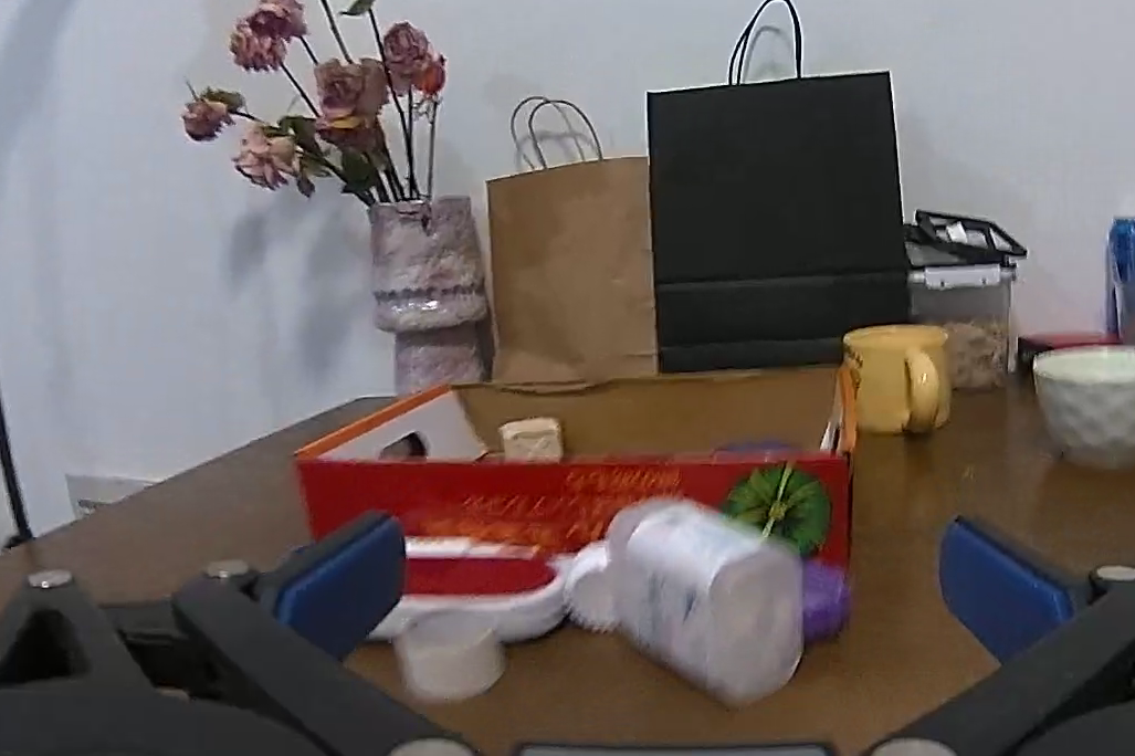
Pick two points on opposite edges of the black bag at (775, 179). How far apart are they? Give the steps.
Physical span ≈ 25.1 cm
Edges: (650, 188), (897, 172)
Span in pixels = √((897 - 650)² + (188 - 172)²) = 248 px
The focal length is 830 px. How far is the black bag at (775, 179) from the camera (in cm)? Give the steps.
Distance = focal length × physical span / span in pixels = 830 × 25.1 / 248 = 84.0 cm
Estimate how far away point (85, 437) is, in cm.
121.3
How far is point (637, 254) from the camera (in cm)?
88.8
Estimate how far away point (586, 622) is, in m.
0.39
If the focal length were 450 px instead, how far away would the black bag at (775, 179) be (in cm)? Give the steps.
Distance = focal length × physical span / span in pixels = 450 × 25.1 / 248 = 45.5 cm
